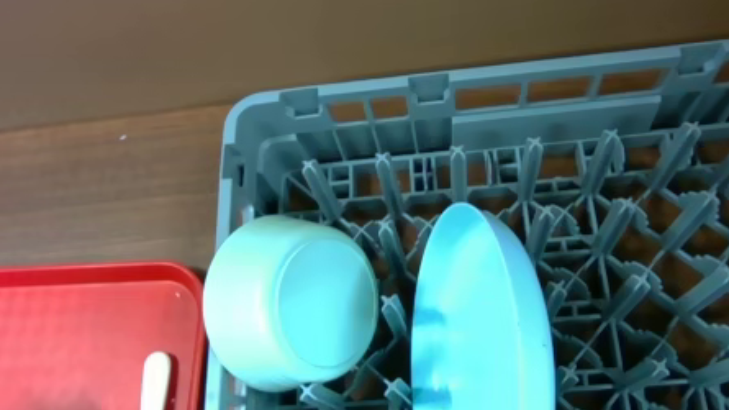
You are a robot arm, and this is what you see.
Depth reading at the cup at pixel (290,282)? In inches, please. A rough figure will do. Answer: Its depth is about 12 inches.
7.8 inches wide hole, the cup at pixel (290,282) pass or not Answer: Yes
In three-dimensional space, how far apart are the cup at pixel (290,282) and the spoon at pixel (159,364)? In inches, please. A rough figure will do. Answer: Straight line: 7 inches.
